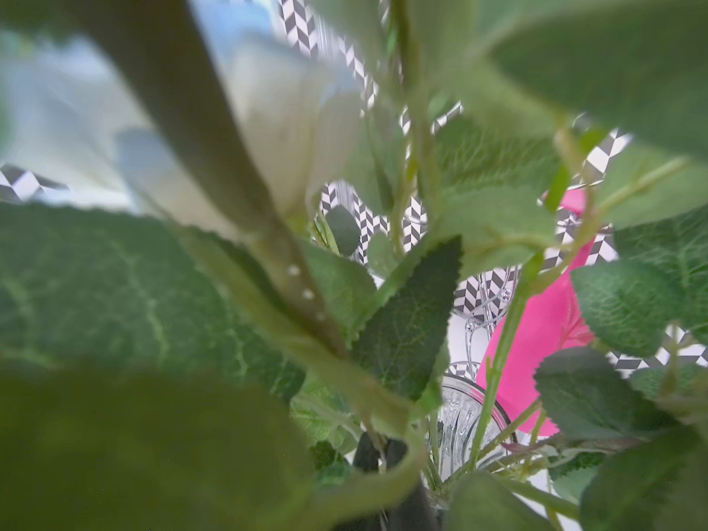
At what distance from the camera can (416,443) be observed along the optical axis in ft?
0.273

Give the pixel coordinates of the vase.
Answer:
[457, 414]

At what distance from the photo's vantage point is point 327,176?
4.28 inches

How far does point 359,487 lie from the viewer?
68mm

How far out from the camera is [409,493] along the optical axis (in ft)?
0.218

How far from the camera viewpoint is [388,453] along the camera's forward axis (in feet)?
0.268
